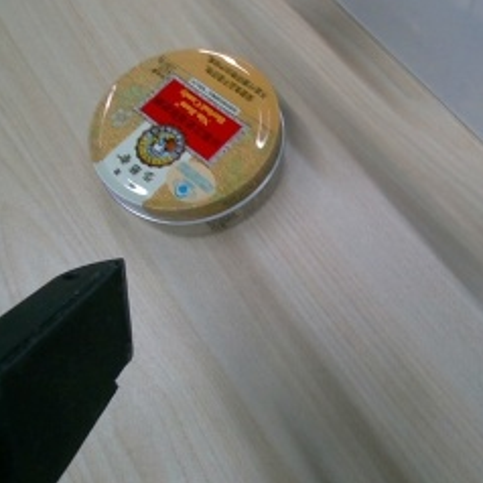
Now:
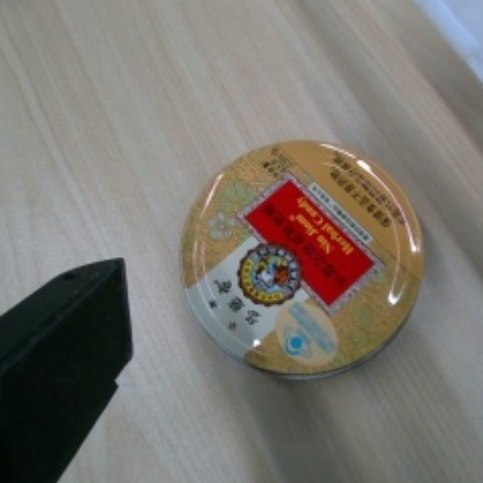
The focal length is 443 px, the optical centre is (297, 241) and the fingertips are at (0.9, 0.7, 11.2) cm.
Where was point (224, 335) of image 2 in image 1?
[126, 191]
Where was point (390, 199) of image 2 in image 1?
[253, 82]
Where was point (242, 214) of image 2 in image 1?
[137, 107]
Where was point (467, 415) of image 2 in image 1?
[338, 245]
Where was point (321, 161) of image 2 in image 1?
[198, 62]
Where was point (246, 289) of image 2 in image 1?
[143, 158]
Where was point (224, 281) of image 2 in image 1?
[125, 154]
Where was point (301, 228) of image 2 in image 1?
[184, 110]
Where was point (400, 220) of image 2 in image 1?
[261, 95]
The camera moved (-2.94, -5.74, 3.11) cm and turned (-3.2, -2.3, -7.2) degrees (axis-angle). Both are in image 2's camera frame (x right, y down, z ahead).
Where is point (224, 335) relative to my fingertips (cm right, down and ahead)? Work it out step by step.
Match in image 1: (126, 191)
Lens distortion: small
Without the rotation = (126, 191) rotated by (3.2, 2.3, 7.2) degrees = (154, 147)
Shift in y = 147 - 335 = -188 px
Pixels from centre = 147 - 241 = -94 px
Depth = (focal length * move down - pixels from centre * move ahead) / shift = (443 * (-5.74) - (-94) * 3.11) / (-188) = (-2542.82 - (-292.34)) / (-188) = -2250.48 / (-188) = 12.0 cm
Right of the camera = (x - centre x) * depth / focal length = (224 - 297) * 12.0 / 443 = -2.0 cm
Down from the camera = (y - centre y) * depth / focal length = (335 - 241) * 12.0 / 443 = 2.5 cm
From the fingertips = (right, down, depth) - fingertips = (-2.0, 2.5, 12.0) - (0.9, 0.7, 11.2) = (-2.9, 1.8, 0.8) cm
If I closed now, would that point be between the fingertips? no
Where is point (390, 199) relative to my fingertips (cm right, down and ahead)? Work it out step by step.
Match in image 1: (253, 82)
Lens distortion: small
Without the rotation = (253, 82) rotated by (3.2, 2.3, 7.2) degrees = (292, 51)
Shift in y = 51 - 199 = -148 px
Pixels from centre = 51 - 241 = -190 px
Depth = (focal length * move down - pixels from centre * move ahead) / shift = (443 * (-5.74) - (-190) * 3.11) / (-148) = (-2542.82 - (-590.9)) / (-148) = -1951.92 / (-148) = 13.2 cm
Right of the camera = (x - centre x) * depth / focal length = (390 - 297) * 13.2 / 443 = 2.8 cm
Down from the camera = (y - centre y) * depth / focal length = (199 - 241) * 13.2 / 443 = -1.3 cm
From the fingertips = (right, down, depth) - fingertips = (2.8, -1.3, 13.2) - (0.9, 0.7, 11.2) = (1.9, -2.0, 2.0) cm
If I closed now, would that point be between the fingertips? no
